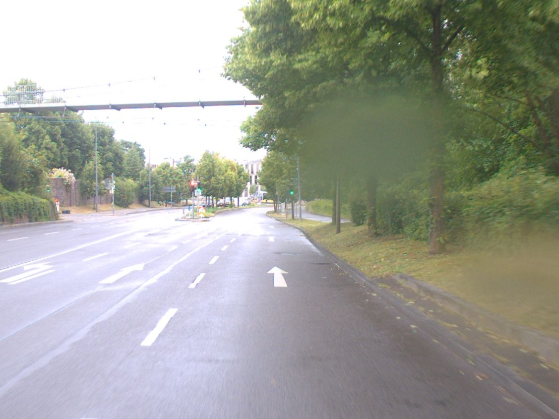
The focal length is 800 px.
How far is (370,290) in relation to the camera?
14.9 metres

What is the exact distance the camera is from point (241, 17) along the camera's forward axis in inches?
646

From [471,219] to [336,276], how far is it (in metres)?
3.60

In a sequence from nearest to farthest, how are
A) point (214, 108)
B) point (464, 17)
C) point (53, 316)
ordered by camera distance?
1. point (53, 316)
2. point (464, 17)
3. point (214, 108)

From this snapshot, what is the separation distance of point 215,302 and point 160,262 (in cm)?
883

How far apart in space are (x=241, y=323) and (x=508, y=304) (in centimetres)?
340

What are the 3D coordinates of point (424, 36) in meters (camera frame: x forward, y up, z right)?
(16.81, 3.46, 3.06)

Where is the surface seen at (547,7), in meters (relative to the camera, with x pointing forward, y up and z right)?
(13.53, 3.27, 4.55)

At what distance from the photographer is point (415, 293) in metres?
12.8

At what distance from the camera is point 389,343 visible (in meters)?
9.05

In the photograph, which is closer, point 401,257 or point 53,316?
point 53,316

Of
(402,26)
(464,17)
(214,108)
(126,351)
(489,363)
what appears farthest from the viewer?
(214,108)

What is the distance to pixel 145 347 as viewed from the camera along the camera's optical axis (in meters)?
8.64

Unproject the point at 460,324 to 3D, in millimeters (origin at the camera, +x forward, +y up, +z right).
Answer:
(9592, -1310, 2163)

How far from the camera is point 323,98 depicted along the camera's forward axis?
23.5m

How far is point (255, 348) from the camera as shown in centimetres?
882

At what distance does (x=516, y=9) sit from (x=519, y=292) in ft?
18.9

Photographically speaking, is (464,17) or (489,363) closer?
(489,363)

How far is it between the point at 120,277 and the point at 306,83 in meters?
10.3

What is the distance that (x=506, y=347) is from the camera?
7.90 metres

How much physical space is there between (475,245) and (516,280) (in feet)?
15.6

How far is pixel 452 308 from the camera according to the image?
423 inches

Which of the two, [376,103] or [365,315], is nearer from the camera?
[365,315]
